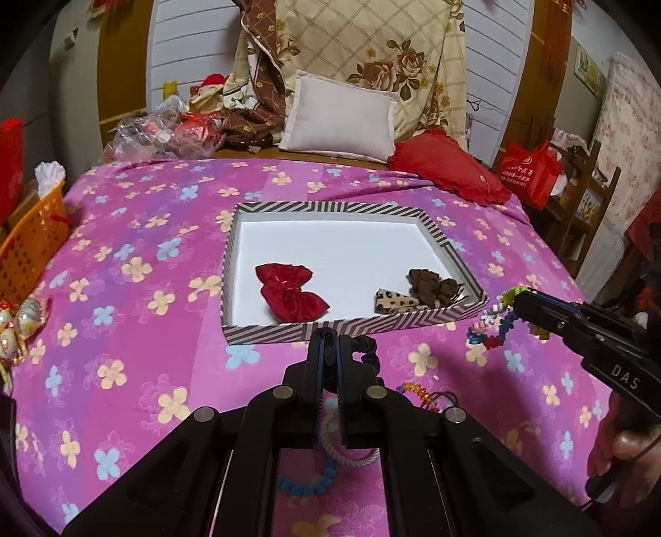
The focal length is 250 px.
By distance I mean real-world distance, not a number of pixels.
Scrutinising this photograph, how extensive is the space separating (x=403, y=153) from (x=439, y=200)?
11.05 inches

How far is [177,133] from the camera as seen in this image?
631mm

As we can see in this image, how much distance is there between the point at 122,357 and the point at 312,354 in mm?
249

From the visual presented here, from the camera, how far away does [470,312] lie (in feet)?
0.987

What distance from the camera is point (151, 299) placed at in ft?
0.853

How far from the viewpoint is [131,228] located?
34.8 centimetres

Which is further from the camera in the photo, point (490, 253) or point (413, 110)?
point (413, 110)

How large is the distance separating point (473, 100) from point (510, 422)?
1.270 meters

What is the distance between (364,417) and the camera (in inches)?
2.81

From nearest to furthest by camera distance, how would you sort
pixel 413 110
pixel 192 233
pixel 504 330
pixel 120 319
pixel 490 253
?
pixel 504 330, pixel 120 319, pixel 192 233, pixel 490 253, pixel 413 110

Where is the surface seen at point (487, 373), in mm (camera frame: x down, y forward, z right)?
(119, 256, 195)

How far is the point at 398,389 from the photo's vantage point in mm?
228

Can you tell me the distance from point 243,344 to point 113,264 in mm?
257

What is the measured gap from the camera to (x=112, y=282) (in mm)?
257

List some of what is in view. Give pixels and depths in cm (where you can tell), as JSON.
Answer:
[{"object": "red cushion", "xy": [446, 172], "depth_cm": 66.5}, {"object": "pink flowered bedspread", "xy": [124, 331], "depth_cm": 22.2}, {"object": "colourful beaded bracelet", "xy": [494, 326]}, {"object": "red bow", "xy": [289, 291], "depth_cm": 27.2}, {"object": "brown scrunchie", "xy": [432, 285], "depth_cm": 31.0}, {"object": "blue bead bracelet", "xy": [302, 489]}]

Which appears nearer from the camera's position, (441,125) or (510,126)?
(441,125)

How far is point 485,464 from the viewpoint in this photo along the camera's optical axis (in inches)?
1.83

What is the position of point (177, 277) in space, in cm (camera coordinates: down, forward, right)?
(0.0, 29.3, -20.3)
